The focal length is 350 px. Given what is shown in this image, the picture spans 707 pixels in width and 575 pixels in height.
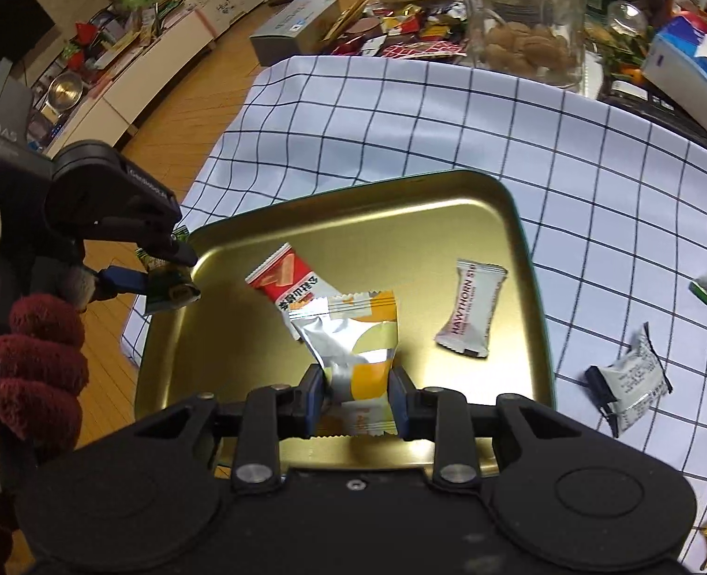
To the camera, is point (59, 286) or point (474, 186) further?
point (474, 186)

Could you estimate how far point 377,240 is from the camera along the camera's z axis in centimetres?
27.6

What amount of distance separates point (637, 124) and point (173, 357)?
0.461m

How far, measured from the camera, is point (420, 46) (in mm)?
309

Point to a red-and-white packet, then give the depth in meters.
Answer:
(288,278), 0.277 meters

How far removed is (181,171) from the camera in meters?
1.018

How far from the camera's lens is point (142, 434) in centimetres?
6.4

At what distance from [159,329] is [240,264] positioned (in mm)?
99

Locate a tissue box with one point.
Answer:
(685, 66)

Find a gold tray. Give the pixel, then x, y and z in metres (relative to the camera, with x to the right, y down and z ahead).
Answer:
[442, 215], at (0.071, -0.057, 0.266)

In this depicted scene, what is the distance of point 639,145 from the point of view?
0.648 ft

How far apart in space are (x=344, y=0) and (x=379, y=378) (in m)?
1.924

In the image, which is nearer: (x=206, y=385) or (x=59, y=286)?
(x=59, y=286)

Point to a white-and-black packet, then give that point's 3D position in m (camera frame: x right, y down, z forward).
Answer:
(630, 383), at (0.161, 0.056, 0.150)

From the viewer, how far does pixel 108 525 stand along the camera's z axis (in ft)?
0.112

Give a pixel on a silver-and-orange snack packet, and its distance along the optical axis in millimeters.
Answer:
(354,347), 135 millimeters

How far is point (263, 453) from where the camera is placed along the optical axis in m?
0.062

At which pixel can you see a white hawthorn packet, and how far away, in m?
[473,316], 0.214 m

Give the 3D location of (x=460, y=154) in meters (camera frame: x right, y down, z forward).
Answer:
(0.090, -0.114, 0.272)

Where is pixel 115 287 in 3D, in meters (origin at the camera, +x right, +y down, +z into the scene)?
(-0.168, 0.000, 0.204)

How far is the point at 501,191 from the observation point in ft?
0.740

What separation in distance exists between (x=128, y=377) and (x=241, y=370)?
0.692 meters

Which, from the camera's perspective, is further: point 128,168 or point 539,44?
point 539,44
